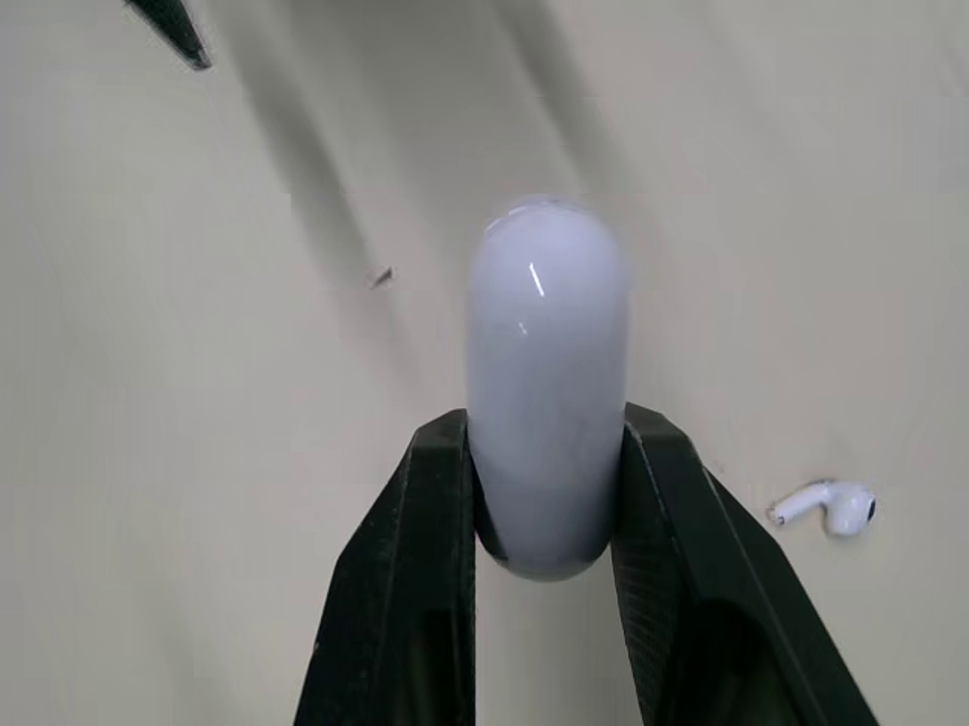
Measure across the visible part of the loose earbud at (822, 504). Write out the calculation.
True span ≈ 2.8 cm
Endpoints: (784, 497), (873, 515)
Span in the image = √((873 - 784)² + (515 - 497)²) = 91 px
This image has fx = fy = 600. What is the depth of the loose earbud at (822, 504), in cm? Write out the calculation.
Depth = focal length × true span / span in the image = 600 × 2.8 / 91 = 18.5 cm
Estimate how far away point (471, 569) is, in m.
0.066
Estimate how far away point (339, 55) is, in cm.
18.9
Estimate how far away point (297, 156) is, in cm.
18.4
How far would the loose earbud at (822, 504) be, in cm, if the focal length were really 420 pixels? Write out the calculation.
Depth = focal length × true span / span in the image = 420 × 2.8 / 91 = 12.9 cm
